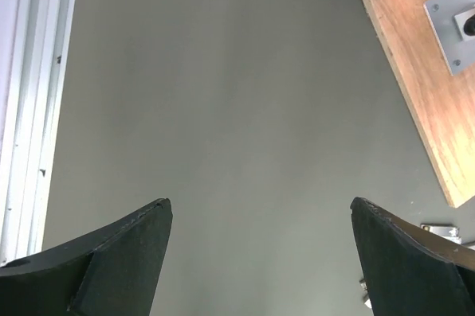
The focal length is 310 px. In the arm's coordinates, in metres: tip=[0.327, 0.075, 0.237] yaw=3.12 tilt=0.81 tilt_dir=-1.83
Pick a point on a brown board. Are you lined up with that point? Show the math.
Brown board: at (460, 111)
Spot straight below the gripper: (217, 164)
Gap right in the picture: about 0.323 m
Gap up in the picture: about 0.067 m
Picture right, in the arm's axes = (cos(yaw), sin(yaw)) = (cos(3.12), sin(3.12)) = (-1.000, 0.022)
Picture up, in the arm's axes = (-sin(yaw), cos(yaw)) = (-0.022, -1.000)
Move = gap right * picture right + gap up * picture up = 0.323 * (-1.000, 0.022) + 0.067 * (-0.022, -1.000) = (-0.324, -0.060) m
Goal = tip + move = (0.327, 0.075) + (-0.324, -0.060) = (0.003, 0.015) m
Length of the move = sqrt((-0.324)^2 + (-0.060)^2) = 0.330 m
Lined up (within 0.02 m)? 0.330 >= 0.02, so no
